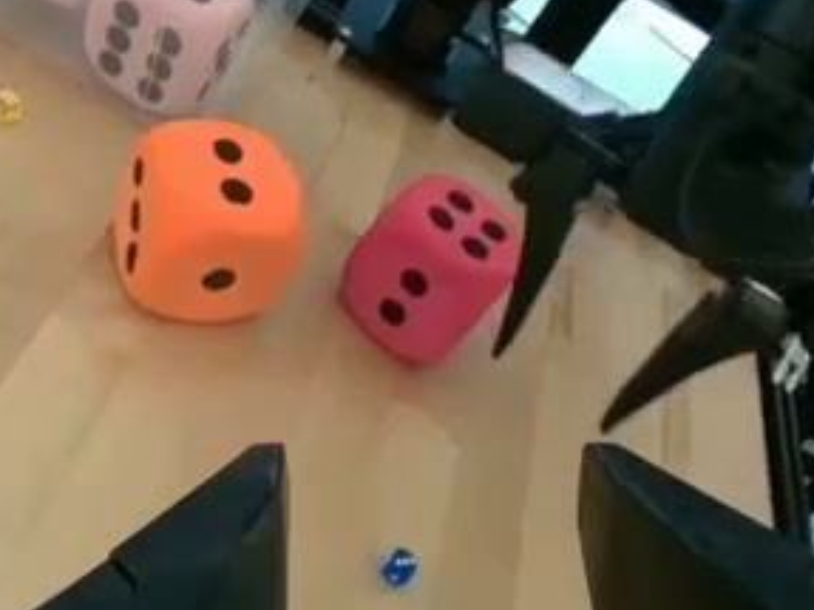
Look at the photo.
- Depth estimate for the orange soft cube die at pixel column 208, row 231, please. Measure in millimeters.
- 441 millimeters
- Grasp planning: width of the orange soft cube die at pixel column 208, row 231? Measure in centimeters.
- 9.5 centimeters
